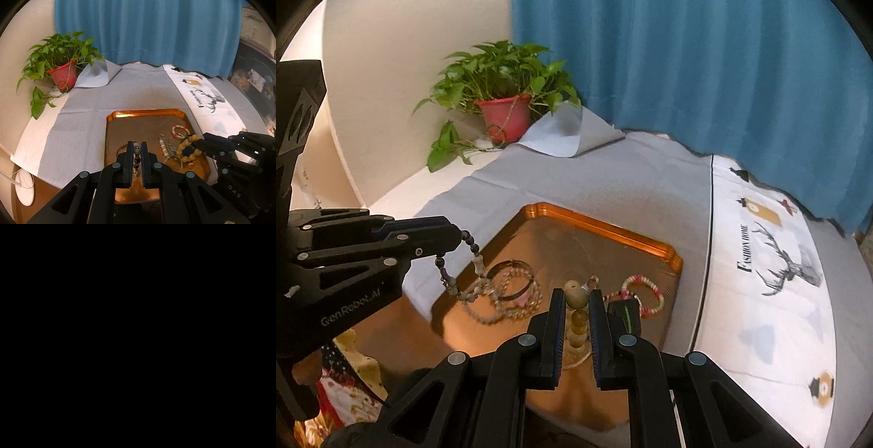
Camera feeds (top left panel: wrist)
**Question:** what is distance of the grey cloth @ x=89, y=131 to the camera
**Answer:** about 294mm

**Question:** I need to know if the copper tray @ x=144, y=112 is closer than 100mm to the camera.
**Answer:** nope

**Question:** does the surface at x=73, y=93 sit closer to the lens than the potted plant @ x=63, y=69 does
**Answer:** nope

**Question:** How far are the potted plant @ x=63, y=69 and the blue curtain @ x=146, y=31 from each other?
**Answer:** about 498mm

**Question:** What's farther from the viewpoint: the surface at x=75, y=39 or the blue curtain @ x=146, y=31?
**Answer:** the blue curtain @ x=146, y=31

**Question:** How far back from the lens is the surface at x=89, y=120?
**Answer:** about 320mm

